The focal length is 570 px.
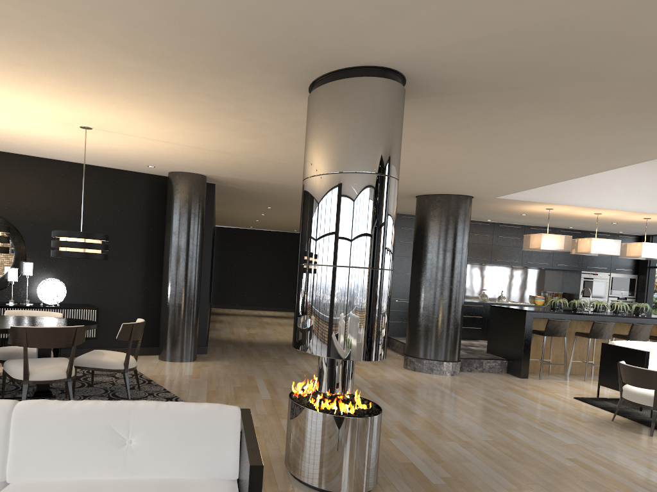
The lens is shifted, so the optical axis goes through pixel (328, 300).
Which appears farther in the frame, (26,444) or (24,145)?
(24,145)

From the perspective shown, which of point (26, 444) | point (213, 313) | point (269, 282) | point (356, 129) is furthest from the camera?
point (269, 282)

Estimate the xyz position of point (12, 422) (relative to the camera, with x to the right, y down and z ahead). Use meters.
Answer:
(-1.33, 0.52, 2.38)

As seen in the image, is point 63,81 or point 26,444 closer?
point 26,444

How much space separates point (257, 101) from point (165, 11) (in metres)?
1.50

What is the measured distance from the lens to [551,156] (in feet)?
18.4

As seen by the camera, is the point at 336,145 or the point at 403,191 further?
the point at 403,191

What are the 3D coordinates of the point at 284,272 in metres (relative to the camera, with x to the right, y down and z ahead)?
(-1.50, -0.94, 19.34)

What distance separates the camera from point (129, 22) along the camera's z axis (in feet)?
10.2

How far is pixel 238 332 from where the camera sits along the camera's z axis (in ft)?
40.6

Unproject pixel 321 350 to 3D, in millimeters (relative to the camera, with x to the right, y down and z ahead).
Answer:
(-48, 325, 3682)

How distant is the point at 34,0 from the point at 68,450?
7.46 ft

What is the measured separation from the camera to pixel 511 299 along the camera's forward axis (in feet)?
42.1

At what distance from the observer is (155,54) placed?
3.55 metres

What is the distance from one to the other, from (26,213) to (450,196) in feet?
19.5

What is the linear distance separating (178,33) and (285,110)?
149cm

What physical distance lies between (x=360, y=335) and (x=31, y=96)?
11.4ft

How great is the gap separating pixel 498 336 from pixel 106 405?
803 cm

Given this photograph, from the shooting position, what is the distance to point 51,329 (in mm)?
4958

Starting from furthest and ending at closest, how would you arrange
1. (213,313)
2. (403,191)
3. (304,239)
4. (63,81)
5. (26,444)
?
1. (213,313)
2. (403,191)
3. (63,81)
4. (304,239)
5. (26,444)

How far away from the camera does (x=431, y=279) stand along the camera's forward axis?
8626 millimetres

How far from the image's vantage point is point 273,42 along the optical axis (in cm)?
325

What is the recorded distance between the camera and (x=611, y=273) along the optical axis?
1250cm
